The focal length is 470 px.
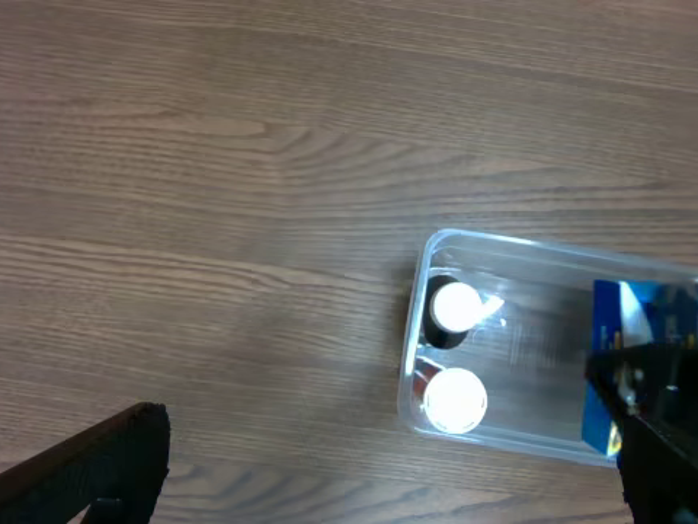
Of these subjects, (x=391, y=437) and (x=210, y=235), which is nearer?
(x=391, y=437)

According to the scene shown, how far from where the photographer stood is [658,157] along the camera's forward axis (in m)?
0.415

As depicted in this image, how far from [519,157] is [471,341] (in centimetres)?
17.1

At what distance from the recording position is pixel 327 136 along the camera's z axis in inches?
16.43

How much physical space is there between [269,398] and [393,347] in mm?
107

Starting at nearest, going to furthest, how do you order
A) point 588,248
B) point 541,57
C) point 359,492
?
point 359,492 < point 588,248 < point 541,57

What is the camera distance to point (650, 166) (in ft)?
1.359

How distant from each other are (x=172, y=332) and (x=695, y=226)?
468 millimetres

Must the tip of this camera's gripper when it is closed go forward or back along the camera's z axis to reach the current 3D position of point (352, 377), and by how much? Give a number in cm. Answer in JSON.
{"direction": "forward", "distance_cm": 29.0}

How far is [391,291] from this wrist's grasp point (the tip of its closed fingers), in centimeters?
30.2

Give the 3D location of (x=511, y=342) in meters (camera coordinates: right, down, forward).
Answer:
(0.137, 0.068, 0.388)

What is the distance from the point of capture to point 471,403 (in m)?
0.239

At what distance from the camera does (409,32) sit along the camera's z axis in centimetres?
43.3

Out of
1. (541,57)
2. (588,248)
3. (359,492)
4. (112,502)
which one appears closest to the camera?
(112,502)

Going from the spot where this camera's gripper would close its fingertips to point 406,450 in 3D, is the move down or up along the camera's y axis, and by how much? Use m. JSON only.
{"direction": "down", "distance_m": 0.117}

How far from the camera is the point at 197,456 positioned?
376 mm

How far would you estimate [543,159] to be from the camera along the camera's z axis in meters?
0.415

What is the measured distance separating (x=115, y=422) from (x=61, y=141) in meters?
0.407

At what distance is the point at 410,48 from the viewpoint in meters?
0.431

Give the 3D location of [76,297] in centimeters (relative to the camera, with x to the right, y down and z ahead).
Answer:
(-21.6, 2.8, 39.5)

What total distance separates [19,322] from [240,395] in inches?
7.17

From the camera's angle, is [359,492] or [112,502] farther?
[359,492]

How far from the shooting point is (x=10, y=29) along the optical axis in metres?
0.432

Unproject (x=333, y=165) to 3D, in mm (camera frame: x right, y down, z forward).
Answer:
(-12, -84, 413)

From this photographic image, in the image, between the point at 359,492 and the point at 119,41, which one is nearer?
the point at 359,492

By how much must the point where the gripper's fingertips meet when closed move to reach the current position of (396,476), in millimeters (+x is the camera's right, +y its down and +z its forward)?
(30, 137, 278)

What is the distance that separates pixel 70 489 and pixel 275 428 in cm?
32.3
